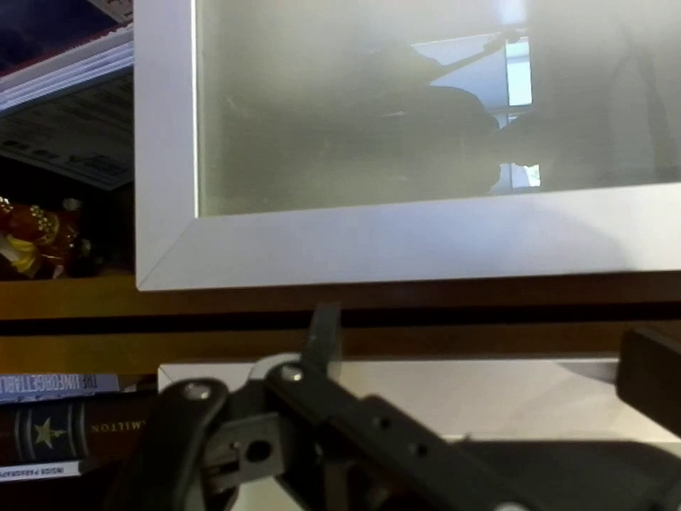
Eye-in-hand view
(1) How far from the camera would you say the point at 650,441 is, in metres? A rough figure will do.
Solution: ~0.15 m.
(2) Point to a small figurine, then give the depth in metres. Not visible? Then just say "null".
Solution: 34,231, 0.53 m
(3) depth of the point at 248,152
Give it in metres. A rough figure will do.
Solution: ~0.20 m.
